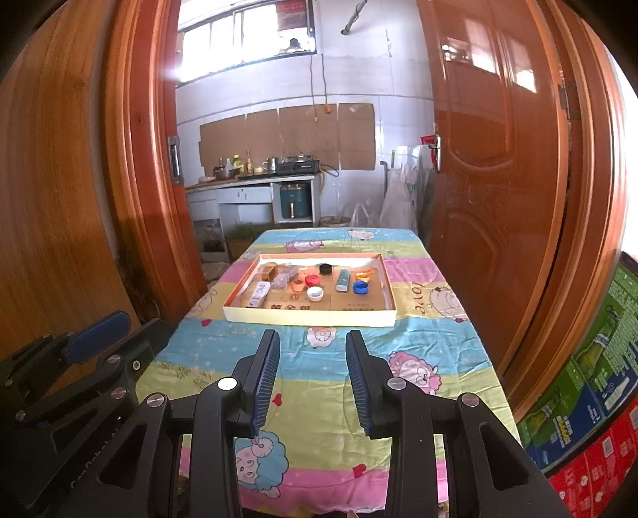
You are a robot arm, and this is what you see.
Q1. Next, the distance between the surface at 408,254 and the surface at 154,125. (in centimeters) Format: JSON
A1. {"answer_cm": 67.0}

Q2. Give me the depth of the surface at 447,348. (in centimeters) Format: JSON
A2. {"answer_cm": 33.2}

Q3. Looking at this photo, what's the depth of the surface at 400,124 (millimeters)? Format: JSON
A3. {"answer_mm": 1898}

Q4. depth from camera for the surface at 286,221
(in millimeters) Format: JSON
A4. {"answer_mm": 2027}

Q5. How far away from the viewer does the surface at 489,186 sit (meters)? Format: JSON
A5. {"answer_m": 0.620}

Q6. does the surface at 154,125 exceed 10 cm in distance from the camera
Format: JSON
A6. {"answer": true}

